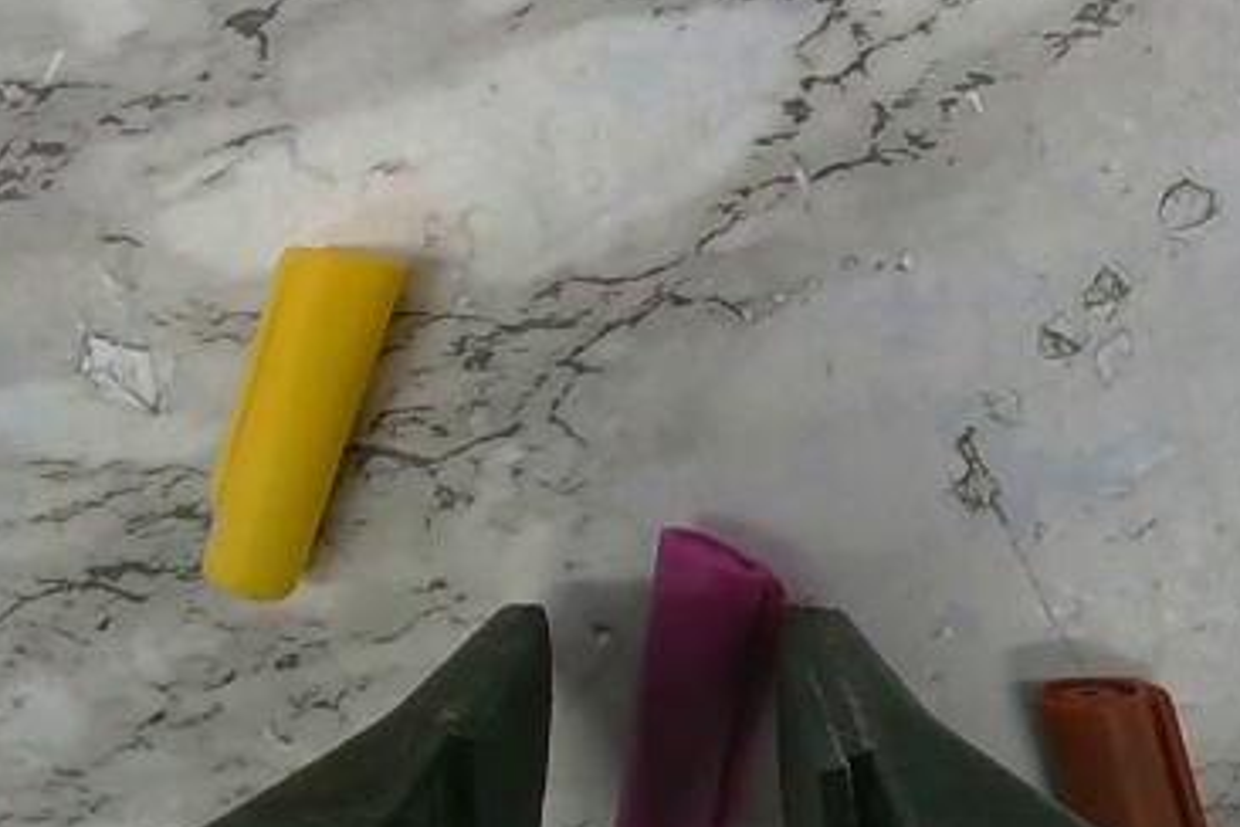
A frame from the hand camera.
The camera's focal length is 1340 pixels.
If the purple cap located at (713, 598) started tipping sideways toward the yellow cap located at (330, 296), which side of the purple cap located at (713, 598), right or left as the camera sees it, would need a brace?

left

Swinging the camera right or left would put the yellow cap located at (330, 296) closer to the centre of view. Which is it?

left

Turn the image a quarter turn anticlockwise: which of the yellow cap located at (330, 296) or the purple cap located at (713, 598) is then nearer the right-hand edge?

the purple cap

